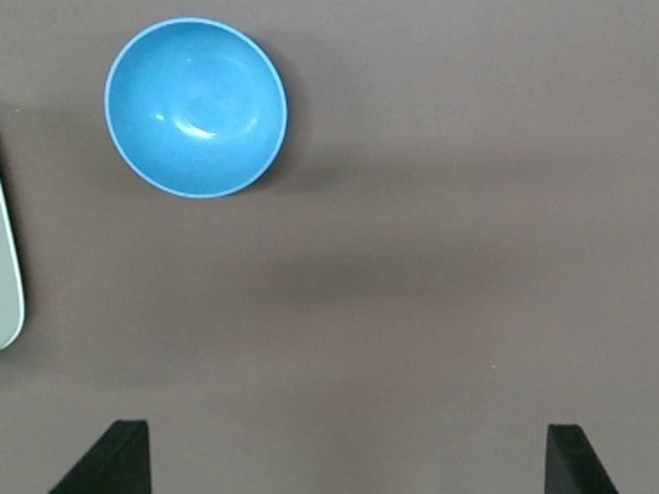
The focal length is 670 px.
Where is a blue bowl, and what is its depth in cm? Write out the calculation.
Pixel: (193, 97)
Edge pixels: (130, 41), (261, 172)
Size in pixels = √((261 - 130)² + (172 - 41)²) = 185 px
Physical size ≈ 13.4 cm
Distance from the camera = focal length · physical size / size in pixels = 670 · 13.4 / 185 = 48.5 cm
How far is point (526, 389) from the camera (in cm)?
62.3
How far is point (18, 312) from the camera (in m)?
0.573
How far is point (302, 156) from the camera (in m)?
0.563
